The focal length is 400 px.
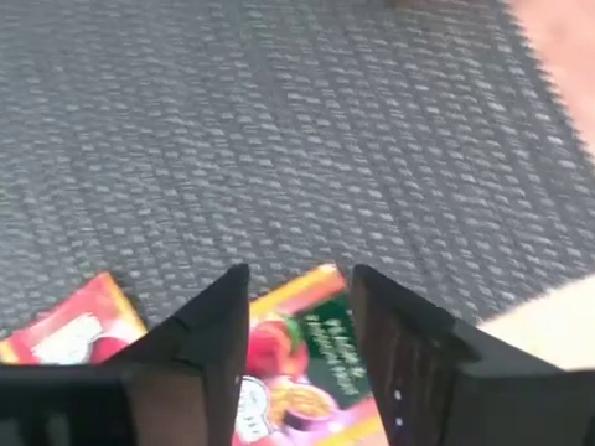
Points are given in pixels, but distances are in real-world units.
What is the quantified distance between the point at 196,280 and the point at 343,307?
2.44 inches

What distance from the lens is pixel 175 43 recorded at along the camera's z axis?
17.6 centimetres

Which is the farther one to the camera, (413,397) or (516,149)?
(516,149)

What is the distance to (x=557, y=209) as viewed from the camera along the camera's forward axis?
0.160 metres

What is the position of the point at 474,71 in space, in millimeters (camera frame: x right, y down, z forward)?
(70, -61, 166)

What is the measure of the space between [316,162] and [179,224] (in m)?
0.064

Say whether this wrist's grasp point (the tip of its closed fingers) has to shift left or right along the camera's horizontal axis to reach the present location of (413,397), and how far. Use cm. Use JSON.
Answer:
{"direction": "right", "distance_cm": 2.0}

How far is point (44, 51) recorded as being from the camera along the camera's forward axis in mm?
180

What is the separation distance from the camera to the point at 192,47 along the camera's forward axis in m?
0.175

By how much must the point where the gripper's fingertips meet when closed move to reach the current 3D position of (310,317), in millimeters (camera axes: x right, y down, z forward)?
(3, 19, 52)

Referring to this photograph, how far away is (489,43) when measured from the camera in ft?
0.544

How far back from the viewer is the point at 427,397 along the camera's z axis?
2.94 inches

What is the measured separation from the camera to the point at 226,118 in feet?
0.564

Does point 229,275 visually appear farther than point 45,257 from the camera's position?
No

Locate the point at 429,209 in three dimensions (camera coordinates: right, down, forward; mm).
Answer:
(52, -5, 163)

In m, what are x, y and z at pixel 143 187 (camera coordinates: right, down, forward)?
(-0.068, -0.016, 0.172)

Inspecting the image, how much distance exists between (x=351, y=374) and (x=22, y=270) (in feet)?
0.498

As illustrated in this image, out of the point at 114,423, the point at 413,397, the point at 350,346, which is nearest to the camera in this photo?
the point at 114,423

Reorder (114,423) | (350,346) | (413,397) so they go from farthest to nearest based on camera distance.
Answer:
1. (350,346)
2. (413,397)
3. (114,423)

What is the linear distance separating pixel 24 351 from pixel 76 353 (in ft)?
0.088

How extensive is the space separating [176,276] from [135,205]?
0.037 m

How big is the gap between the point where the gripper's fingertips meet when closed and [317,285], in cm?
5.3

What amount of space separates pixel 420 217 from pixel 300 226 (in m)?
0.048

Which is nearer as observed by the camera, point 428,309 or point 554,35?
point 428,309

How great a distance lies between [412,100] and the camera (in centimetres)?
16.7

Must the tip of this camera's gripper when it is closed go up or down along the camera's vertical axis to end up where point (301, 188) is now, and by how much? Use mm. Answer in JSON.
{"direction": "up", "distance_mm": 33}

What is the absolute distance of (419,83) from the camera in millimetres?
167
